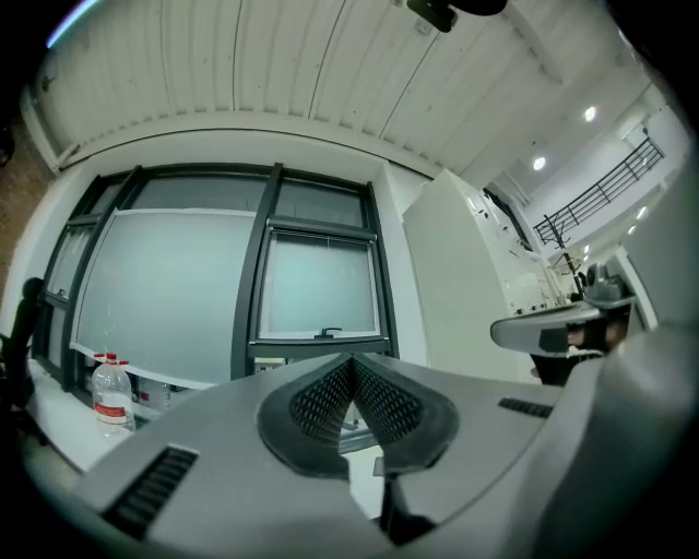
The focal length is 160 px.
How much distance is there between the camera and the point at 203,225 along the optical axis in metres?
0.950

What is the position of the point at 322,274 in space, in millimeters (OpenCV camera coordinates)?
(-196, -16, 1151)

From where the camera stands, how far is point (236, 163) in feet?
3.922

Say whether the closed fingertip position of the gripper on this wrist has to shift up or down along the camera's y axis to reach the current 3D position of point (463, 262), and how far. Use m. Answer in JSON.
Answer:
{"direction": "up", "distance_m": 0.113}

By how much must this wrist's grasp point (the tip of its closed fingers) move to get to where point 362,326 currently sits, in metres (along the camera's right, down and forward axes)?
(0.071, 0.293, 0.996)

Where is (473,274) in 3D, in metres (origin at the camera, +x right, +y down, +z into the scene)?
(0.486, -0.009, 0.565)

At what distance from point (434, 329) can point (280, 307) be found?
0.881 meters

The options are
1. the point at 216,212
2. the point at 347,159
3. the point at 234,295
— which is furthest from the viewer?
the point at 347,159

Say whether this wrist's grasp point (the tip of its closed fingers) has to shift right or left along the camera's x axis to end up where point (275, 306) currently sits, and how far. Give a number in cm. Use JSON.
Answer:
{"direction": "left", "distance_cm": 47.3}

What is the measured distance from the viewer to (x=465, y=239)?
0.605 m

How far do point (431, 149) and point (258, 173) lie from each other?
1923 millimetres

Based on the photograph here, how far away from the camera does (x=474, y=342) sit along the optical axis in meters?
0.521

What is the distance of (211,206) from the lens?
108.1 cm

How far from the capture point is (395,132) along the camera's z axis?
4.548 feet

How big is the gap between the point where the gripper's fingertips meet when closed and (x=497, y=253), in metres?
0.735

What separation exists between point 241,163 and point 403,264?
1709mm

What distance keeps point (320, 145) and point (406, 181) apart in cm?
86.9

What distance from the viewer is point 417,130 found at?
134.6cm

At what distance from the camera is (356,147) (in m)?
1.324

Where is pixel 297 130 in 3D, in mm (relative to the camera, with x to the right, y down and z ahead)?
(-468, -1297, 1136)

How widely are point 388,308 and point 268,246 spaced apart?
909 mm

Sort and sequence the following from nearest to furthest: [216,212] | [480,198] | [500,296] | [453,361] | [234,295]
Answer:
[500,296], [453,361], [480,198], [234,295], [216,212]

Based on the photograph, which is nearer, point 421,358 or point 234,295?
point 421,358

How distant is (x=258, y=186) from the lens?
1301 mm

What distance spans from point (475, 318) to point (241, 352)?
1.071m

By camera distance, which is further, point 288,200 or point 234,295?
point 288,200
